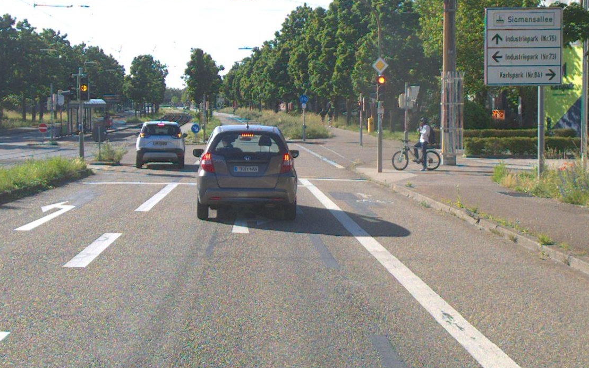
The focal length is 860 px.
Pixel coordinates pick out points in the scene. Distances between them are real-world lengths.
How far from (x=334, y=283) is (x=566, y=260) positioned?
3.40m

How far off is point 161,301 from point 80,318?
888 mm

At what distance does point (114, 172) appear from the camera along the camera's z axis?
89.7ft

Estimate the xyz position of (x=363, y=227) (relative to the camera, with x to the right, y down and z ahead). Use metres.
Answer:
(1.08, 0.64, 13.51)

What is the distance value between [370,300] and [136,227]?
5.77 metres

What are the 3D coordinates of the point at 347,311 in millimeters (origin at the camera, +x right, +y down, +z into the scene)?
(440, 1017, 7284)

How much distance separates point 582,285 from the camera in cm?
875

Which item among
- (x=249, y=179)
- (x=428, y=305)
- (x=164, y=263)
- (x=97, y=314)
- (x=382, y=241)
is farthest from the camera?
(x=249, y=179)

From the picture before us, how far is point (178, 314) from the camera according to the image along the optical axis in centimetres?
704

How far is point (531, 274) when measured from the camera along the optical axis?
9.37 meters

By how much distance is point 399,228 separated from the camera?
13511 millimetres

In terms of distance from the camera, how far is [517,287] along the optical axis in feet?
28.1

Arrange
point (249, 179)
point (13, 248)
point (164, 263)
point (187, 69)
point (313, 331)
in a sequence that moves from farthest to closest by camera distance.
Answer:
point (187, 69), point (249, 179), point (13, 248), point (164, 263), point (313, 331)

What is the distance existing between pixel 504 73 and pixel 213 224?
1033cm

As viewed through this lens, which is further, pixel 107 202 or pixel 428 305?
pixel 107 202

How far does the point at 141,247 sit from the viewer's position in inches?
421

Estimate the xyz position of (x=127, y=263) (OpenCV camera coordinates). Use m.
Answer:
(-1.85, 0.84, 9.47)

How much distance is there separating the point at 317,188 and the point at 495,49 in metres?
5.45

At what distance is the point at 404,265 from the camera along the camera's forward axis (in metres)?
9.78

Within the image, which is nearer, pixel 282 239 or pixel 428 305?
pixel 428 305

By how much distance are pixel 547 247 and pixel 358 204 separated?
642 cm

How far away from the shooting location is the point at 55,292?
25.5 ft

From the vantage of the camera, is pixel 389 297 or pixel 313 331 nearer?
pixel 313 331
